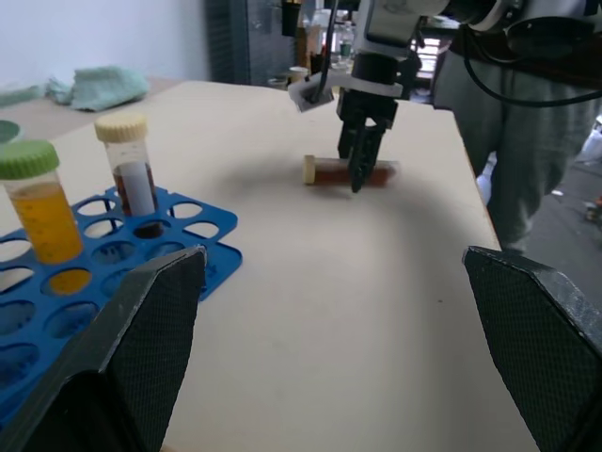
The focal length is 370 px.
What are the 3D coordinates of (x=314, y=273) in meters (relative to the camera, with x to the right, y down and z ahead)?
(0.011, 0.035, 0.304)

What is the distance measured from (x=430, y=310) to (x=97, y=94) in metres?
0.686

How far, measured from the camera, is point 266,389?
21.7cm

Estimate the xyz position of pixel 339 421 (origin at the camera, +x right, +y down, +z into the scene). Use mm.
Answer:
(21, 104, 202)

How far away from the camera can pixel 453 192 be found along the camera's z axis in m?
0.436

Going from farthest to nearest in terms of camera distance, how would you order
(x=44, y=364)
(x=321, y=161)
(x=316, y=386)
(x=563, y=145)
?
(x=563, y=145) → (x=321, y=161) → (x=316, y=386) → (x=44, y=364)

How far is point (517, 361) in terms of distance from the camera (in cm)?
7.7

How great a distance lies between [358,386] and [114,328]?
188 mm

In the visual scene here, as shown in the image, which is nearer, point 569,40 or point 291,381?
point 291,381

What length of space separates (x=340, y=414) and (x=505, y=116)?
36.64 inches

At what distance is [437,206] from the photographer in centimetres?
40.6

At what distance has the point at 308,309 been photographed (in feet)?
0.889

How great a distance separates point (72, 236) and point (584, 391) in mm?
269

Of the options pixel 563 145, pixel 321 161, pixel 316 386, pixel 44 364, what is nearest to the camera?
pixel 44 364

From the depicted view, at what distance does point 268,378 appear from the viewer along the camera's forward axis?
8.80 inches

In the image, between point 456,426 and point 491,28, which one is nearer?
point 456,426

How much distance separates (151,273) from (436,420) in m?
0.193

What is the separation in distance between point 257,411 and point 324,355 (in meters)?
0.055

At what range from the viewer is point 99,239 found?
0.261m

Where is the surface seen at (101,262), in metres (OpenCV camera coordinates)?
(-0.137, 0.021, 0.252)

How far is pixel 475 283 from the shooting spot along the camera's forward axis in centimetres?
9.4

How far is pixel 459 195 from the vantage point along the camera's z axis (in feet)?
1.409

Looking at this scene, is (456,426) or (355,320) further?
(355,320)
